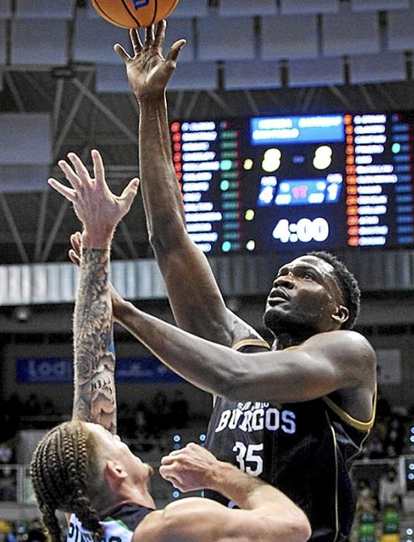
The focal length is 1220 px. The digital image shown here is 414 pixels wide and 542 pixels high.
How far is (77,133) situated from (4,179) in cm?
500

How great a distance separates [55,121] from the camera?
1908cm

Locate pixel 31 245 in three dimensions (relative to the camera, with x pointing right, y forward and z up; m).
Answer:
(-3.31, 22.99, 0.48)

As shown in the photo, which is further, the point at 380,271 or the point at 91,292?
the point at 380,271

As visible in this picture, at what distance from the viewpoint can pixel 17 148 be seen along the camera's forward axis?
1541 centimetres

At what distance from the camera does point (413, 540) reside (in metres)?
16.6

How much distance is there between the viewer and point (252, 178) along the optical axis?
12907 millimetres

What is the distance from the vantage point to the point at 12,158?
1544 centimetres

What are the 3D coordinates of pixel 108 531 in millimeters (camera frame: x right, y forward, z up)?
(-239, 2953, -631)

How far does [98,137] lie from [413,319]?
7.32 m

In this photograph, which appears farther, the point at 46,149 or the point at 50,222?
the point at 50,222

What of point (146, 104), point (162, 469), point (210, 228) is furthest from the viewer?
point (210, 228)

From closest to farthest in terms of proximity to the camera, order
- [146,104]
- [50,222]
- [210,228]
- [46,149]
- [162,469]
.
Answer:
1. [162,469]
2. [146,104]
3. [210,228]
4. [46,149]
5. [50,222]

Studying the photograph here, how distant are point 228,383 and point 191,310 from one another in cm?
84

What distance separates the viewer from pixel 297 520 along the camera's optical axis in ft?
9.84

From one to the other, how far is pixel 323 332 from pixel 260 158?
946 centimetres

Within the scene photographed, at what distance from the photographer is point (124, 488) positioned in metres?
3.04

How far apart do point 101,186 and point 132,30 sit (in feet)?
2.89

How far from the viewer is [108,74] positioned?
50.4 feet

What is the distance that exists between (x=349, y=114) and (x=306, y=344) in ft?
32.5

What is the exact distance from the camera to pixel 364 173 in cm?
1294

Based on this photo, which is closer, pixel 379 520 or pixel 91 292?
pixel 91 292

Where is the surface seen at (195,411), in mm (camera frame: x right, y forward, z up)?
(-226, 24384, -2813)
